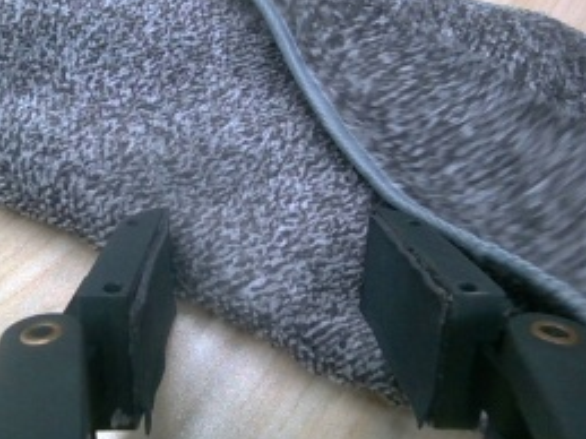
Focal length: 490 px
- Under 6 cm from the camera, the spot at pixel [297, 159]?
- nope
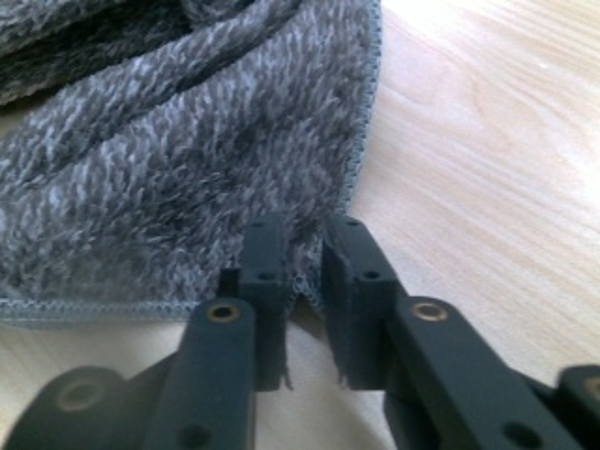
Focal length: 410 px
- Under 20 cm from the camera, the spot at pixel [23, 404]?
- yep
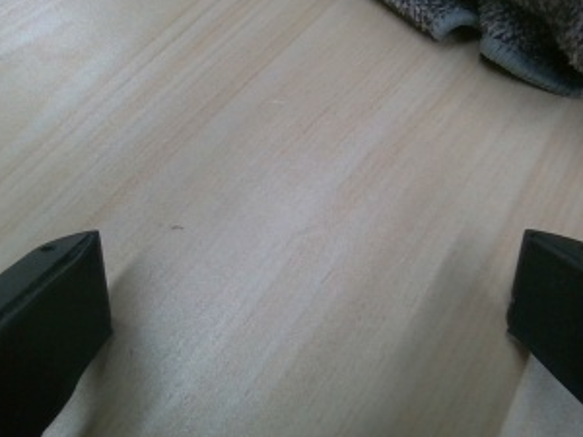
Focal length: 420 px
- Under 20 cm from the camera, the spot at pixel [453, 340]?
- yep
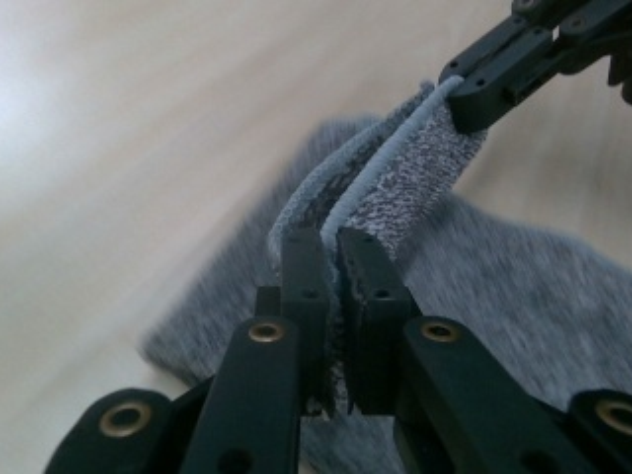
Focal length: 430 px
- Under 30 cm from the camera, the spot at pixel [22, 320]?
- yep
